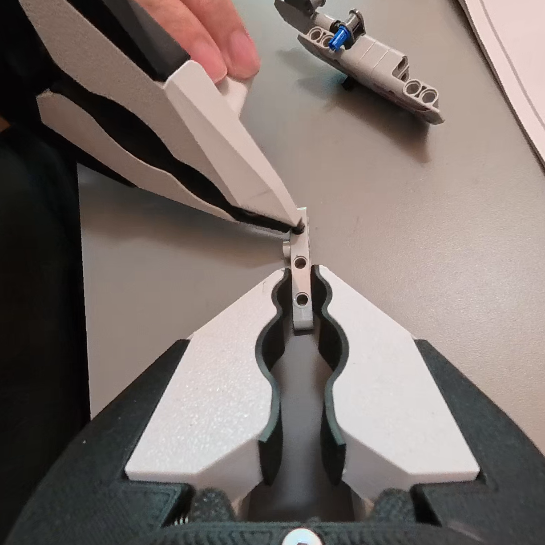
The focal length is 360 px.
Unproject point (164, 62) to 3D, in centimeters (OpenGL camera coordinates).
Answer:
(-2.9, 5.8, -10.9)

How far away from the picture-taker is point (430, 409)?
0.231 ft

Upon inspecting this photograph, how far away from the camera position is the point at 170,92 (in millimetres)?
112

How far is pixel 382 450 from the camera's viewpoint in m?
0.063

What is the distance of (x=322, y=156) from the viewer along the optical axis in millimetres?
175

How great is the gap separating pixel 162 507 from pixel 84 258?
0.555 feet

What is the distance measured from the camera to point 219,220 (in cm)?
18.1

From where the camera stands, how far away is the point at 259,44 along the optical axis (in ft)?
0.703

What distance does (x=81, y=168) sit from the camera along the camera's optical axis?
223 millimetres

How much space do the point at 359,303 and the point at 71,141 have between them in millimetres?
131

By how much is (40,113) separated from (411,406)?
164 millimetres

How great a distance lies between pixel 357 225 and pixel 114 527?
0.440 ft

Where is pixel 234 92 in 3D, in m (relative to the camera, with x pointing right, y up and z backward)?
(-0.012, 0.064, -0.138)

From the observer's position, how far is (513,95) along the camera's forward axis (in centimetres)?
15.4

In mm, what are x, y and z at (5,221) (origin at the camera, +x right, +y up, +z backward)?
(-155, 28, -229)

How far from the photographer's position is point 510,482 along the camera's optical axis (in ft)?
0.182
